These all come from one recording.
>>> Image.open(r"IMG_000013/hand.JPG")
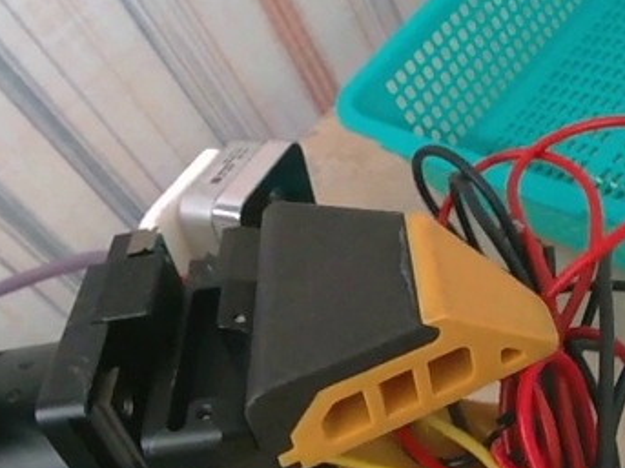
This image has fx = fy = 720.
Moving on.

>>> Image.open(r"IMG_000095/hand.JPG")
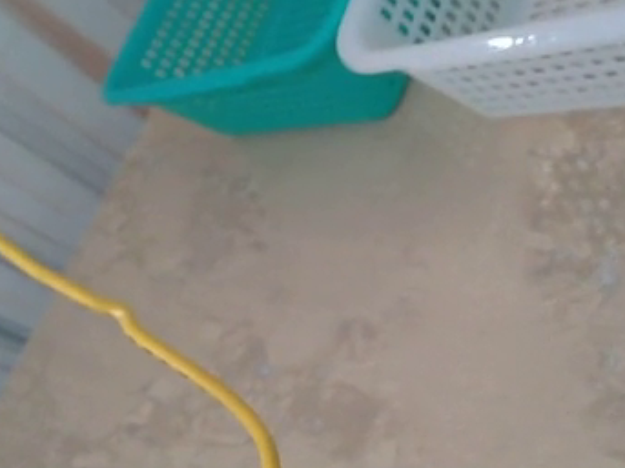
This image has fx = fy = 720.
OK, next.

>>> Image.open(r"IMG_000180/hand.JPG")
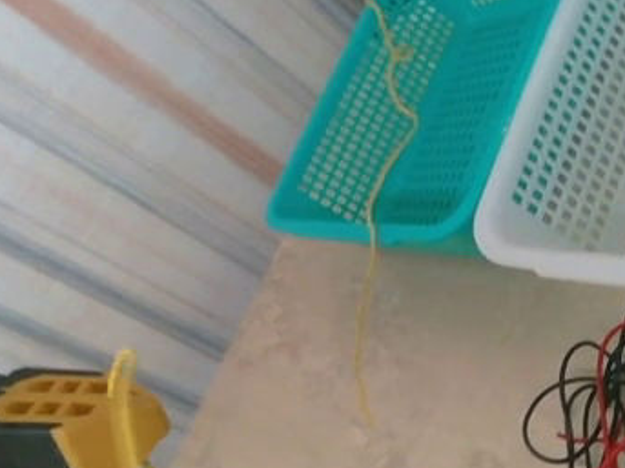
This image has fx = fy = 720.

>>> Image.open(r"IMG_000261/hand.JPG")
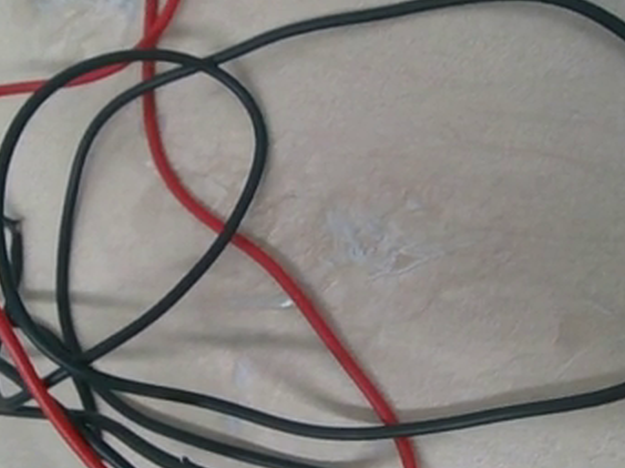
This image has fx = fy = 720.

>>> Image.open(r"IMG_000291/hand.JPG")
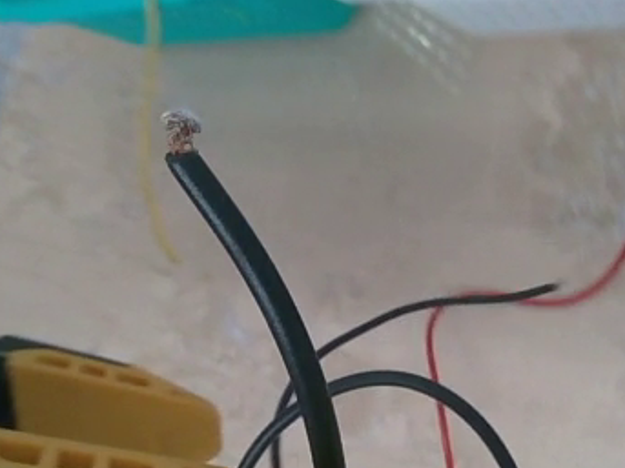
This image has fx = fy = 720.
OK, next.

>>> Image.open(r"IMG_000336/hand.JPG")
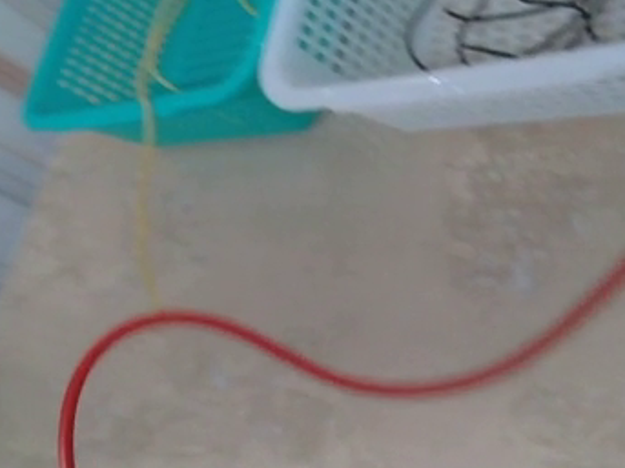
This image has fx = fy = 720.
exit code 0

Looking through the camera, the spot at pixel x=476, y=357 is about 0.391 m away.
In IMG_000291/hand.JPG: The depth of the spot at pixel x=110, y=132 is 0.542 m.
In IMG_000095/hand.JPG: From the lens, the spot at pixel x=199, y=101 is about 0.525 m away.
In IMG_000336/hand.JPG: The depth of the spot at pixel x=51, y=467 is 0.569 m.
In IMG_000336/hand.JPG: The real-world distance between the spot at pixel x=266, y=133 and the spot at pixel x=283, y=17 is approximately 0.136 m.
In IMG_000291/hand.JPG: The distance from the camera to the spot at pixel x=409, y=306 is 0.363 m.
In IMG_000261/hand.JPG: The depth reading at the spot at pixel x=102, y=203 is 0.214 m.
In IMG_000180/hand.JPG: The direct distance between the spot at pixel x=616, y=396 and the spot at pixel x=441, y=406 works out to 0.150 m.
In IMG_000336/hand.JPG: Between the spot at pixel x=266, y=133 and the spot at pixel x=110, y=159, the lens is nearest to the spot at pixel x=266, y=133.
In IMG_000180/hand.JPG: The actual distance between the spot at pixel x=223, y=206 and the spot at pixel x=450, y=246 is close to 0.378 m.
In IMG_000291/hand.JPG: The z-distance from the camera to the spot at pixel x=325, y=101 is 0.435 m.
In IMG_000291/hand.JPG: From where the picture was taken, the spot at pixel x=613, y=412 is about 0.296 m away.
